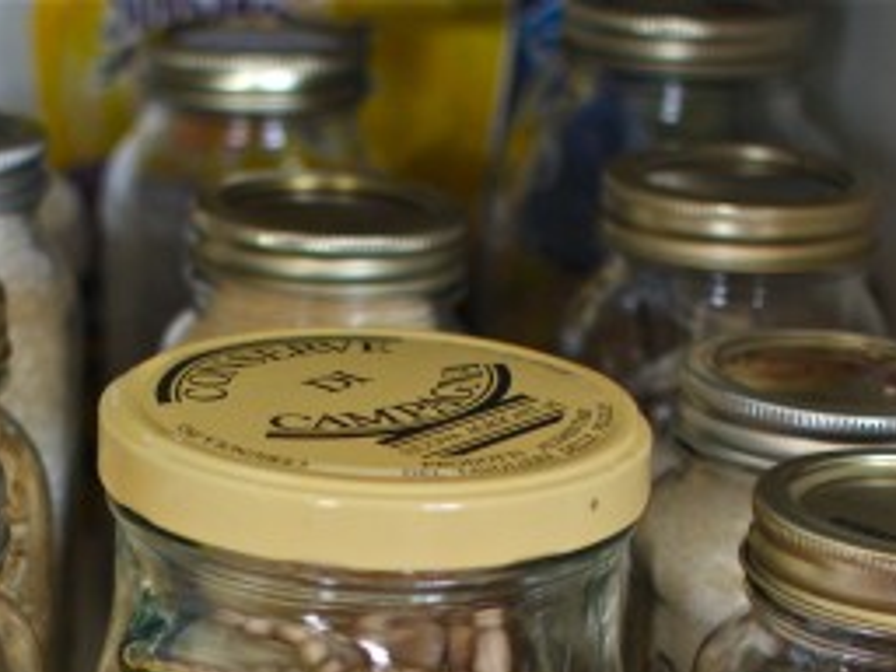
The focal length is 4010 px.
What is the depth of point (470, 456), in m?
0.788
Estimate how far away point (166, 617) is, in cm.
81.5
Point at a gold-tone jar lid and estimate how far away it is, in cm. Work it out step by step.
Pixel: (372, 449)
Edge pixels: (99, 442), (645, 463)
Apparent size = √((645 - 99)² + (463 - 442)²) = 546 px
Real size ≈ 10.8 cm
Depth = focal length × real size / apparent size = 4010 × 10.8 / 546 = 79.3 cm
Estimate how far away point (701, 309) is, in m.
0.994
